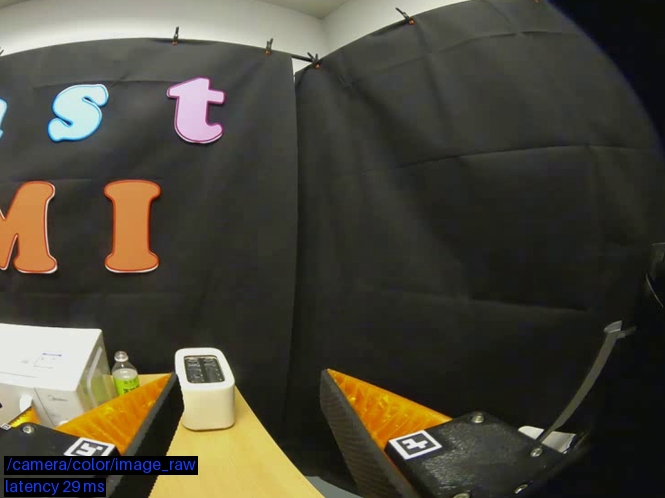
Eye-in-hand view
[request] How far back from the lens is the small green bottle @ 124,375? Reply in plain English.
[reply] Measured from the camera, the small green bottle @ 124,375 is 44.4 centimeters away.
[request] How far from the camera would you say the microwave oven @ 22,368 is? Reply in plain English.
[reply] The camera is separated from the microwave oven @ 22,368 by 22.4 centimeters.
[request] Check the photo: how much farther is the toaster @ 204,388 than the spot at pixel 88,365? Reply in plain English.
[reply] Subtracting the depth of the spot at pixel 88,365 from that of the toaster @ 204,388 gives 14.2 centimeters.
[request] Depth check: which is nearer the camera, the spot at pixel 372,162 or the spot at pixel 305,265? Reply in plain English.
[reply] The spot at pixel 372,162 and the spot at pixel 305,265 differ in depth, and the closer of them is the spot at pixel 372,162.
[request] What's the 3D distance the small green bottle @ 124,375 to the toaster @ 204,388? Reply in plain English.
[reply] The 3D distance between the small green bottle @ 124,375 and the toaster @ 204,388 comes to 18.9 centimeters.
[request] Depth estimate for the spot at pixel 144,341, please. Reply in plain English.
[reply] The camera sees the spot at pixel 144,341 at a depth of 71.0 centimeters.
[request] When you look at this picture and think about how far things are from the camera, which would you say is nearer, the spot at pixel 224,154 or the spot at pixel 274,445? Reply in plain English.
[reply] Out of the spot at pixel 224,154 and the spot at pixel 274,445, closest to the camera is the spot at pixel 274,445.
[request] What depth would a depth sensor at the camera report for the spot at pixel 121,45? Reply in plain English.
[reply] The distance from the camera to the spot at pixel 121,45 comes out to 55.3 centimeters.
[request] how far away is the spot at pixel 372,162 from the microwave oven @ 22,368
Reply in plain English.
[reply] From the microwave oven @ 22,368 to the spot at pixel 372,162 it is 102.9 centimeters.
